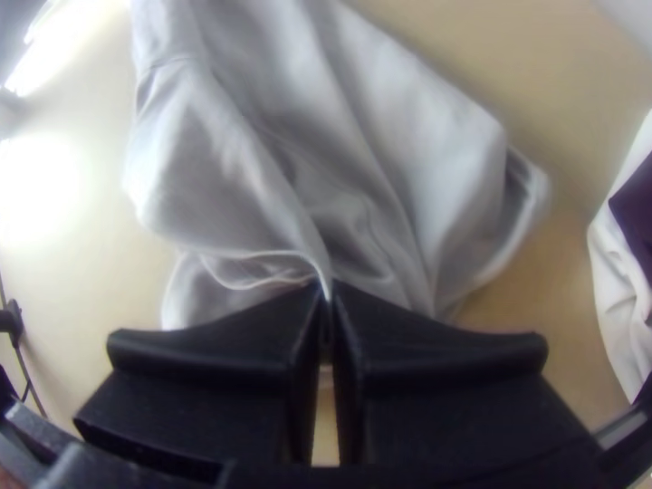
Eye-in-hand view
1. Is the point at (69,228) at a shallower depth than the point at (586,127)?
No.
2. Is the point at (564,379) at a shallower depth than the point at (90,142)?
Yes.
3. Is the point at (121,206) at a shallower depth than the point at (275,52)?
No.
4. 31 centimetres — is the point at (501,58) closer than that to the camera?
Yes.
5. How much distance lies between the point at (275,52) and the point at (90,142), point to point? Write numbers in words.
Twenty-one centimetres.
